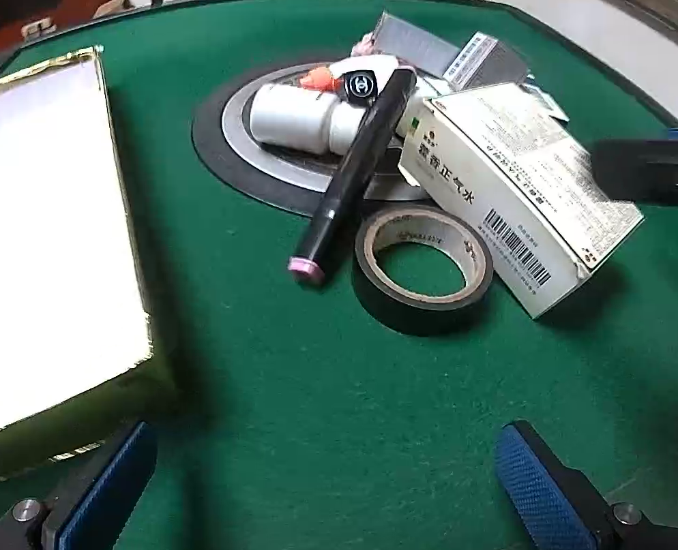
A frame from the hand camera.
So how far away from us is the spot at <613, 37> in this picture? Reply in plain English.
Relative to the camera, the spot at <613, 37> sits at a depth of 97.2 cm.

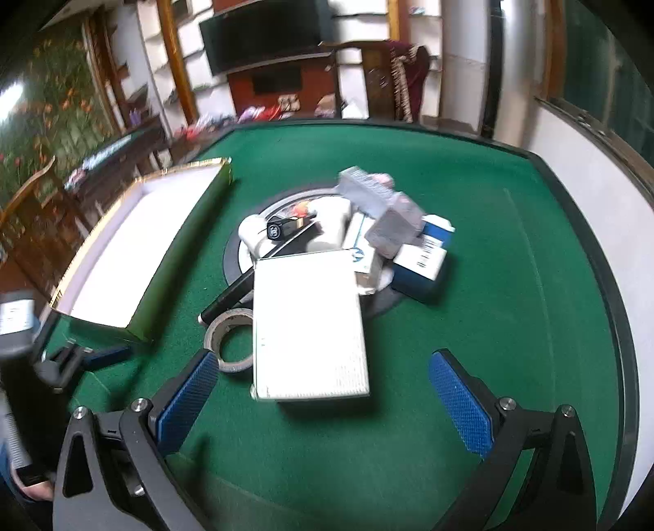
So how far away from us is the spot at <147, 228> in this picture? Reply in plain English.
Relative to the camera, the spot at <147, 228> sits at a depth of 33.5 cm.

